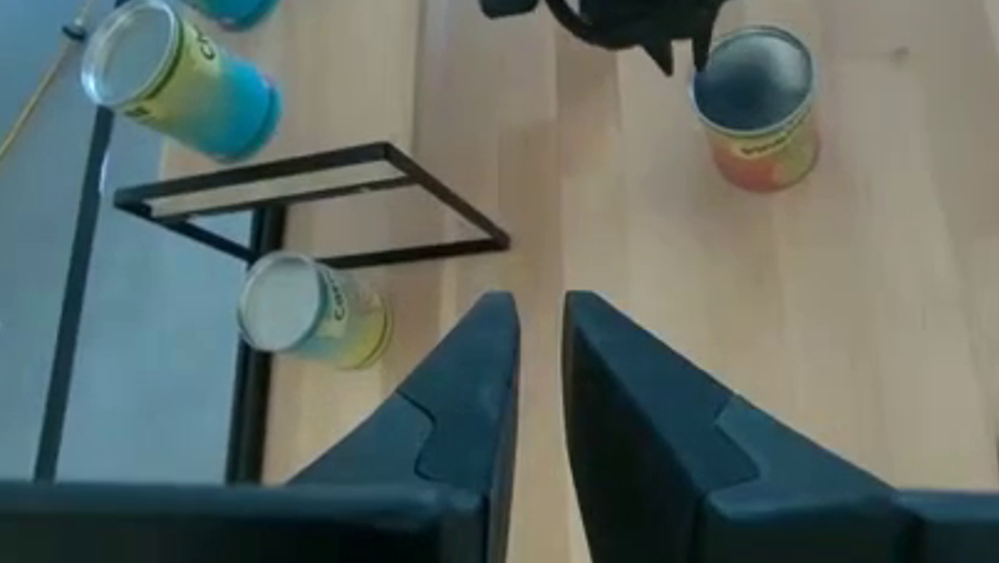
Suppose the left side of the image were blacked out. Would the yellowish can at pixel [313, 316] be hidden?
yes
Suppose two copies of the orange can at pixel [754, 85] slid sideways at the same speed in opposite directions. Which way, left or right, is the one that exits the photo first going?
right
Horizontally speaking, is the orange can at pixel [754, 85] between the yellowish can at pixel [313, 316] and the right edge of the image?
yes
